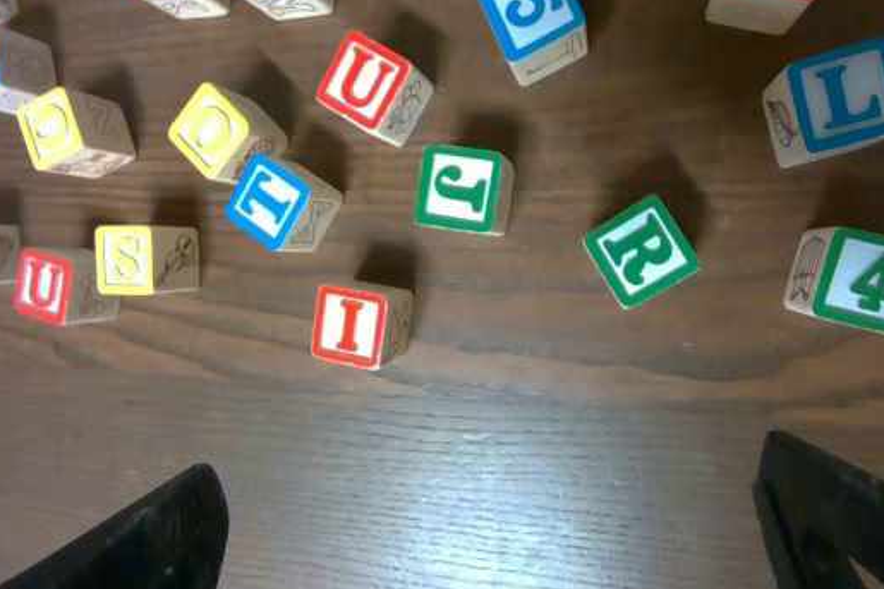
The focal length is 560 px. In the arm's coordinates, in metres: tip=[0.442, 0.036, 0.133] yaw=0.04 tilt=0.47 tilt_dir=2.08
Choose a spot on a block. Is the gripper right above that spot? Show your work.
Block: at (376, 90)
Going straight down, the gripper lands at: (548, 372)
Gap right in the picture ≈ -0.062 m
Gap up in the picture ≈ 0.110 m
Picture right, in the arm's axes = (cos(yaw), sin(yaw)) = (cos(0.04), sin(0.04)) = (0.999, 0.040)
Picture up, in the arm's axes = (-sin(yaw), cos(yaw)) = (-0.040, 0.999)
Move = gap right * picture right + gap up * picture up = -0.062 * (0.999, 0.040) + 0.110 * (-0.040, 0.999) = (-0.066, 0.107) m
Target = tip + move = (0.442, 0.036) + (-0.066, 0.107) = (0.376, 0.143) m
Distance to move = sqrt((-0.066)^2 + 0.107^2) = 0.126 m
Lined up (within 0.02 m)? 0.126 >= 0.02, so no
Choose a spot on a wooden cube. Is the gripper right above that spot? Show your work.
Wooden cube: at (860, 273)
Going straight down, the gripper lands at: (548, 372)
Gap right in the picture ≈ 0.103 m
Gap up in the picture ≈ 0.041 m
Picture right, in the arm's axes = (cos(yaw), sin(yaw)) = (cos(0.04), sin(0.04)) = (0.999, 0.040)
Picture up, in the arm's axes = (-sin(yaw), cos(yaw)) = (-0.040, 0.999)
Move = gap right * picture right + gap up * picture up = 0.103 * (0.999, 0.040) + 0.041 * (-0.040, 0.999) = (0.101, 0.045) m
Target = tip + move = (0.442, 0.036) + (0.101, 0.045) = (0.543, 0.081) m
Distance to move = sqrt(0.101^2 + 0.045^2) = 0.111 m
Lined up (within 0.02 m)? 0.111 >= 0.02, so no
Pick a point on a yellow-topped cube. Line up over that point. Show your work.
Yellow-topped cube: at (146, 256)
Going straight down, the gripper lands at: (548, 372)
Gap right in the picture ≈ -0.170 m
Gap up in the picture ≈ 0.048 m
Picture right, in the arm's axes = (cos(yaw), sin(yaw)) = (cos(0.04), sin(0.04)) = (0.999, 0.040)
Picture up, in the arm's axes = (-sin(yaw), cos(yaw)) = (-0.040, 0.999)
Move = gap right * picture right + gap up * picture up = -0.170 * (0.999, 0.040) + 0.048 * (-0.040, 0.999) = (-0.172, 0.041) m
Target = tip + move = (0.442, 0.036) + (-0.172, 0.041) = (0.270, 0.077) m
Distance to move = sqrt((-0.172)^2 + 0.041^2) = 0.177 m
Lined up already (within 0.02 m)? 0.177 >= 0.02, so no
